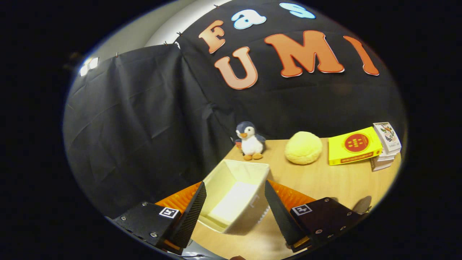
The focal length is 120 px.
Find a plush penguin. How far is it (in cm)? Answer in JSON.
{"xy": [249, 140], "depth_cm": 60.6}
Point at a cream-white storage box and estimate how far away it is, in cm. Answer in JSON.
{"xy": [252, 169], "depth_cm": 37.1}
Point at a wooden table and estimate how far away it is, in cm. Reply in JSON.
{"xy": [325, 184], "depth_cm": 30.4}
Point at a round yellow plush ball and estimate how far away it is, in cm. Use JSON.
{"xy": [303, 147], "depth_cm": 41.2}
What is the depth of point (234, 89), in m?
0.794
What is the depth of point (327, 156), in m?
0.409
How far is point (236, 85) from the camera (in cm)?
76.1
